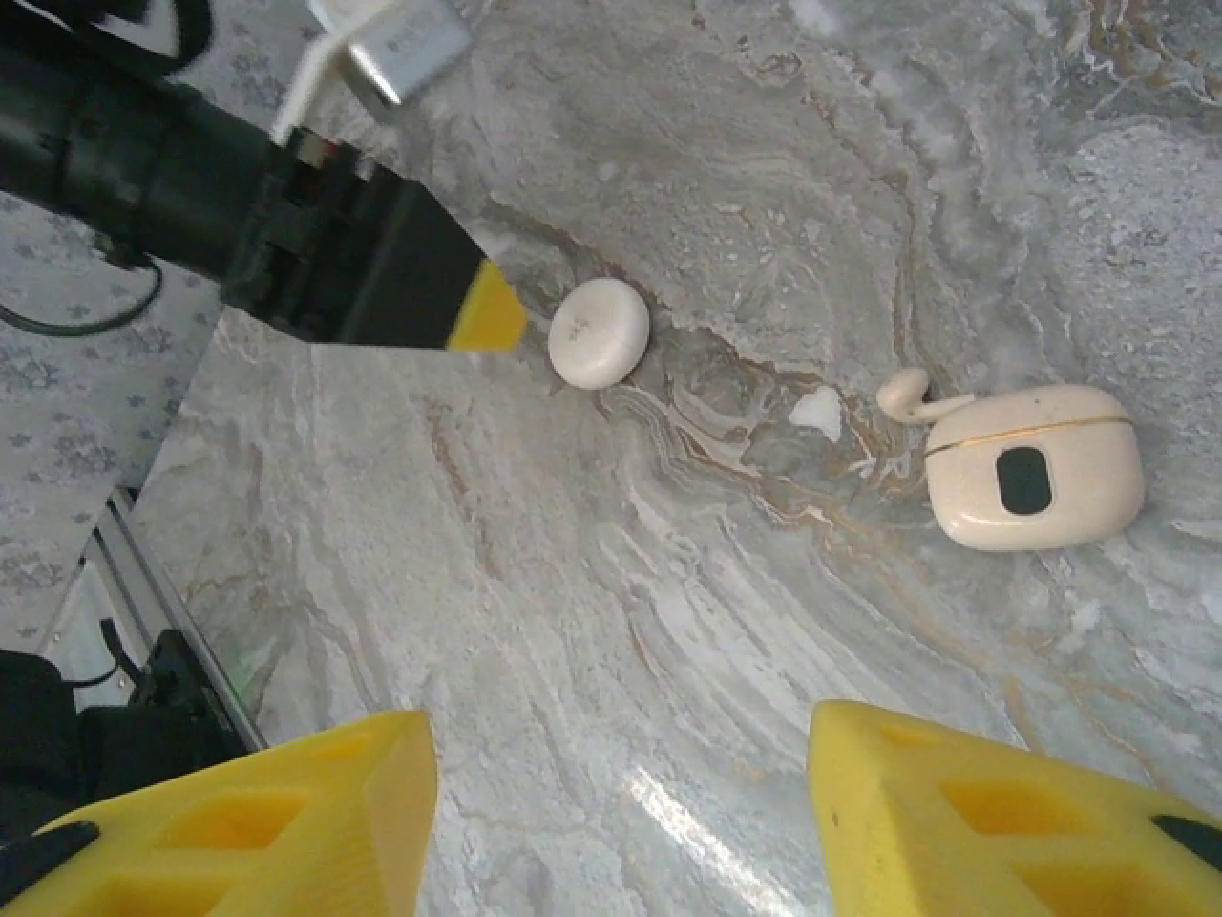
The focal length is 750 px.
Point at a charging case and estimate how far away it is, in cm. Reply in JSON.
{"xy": [1033, 469], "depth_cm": 20.1}
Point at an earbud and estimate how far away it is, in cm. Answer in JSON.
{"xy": [902, 392], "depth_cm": 24.0}
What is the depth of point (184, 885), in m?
0.058
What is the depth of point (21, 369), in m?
0.581
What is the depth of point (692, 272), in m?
0.321
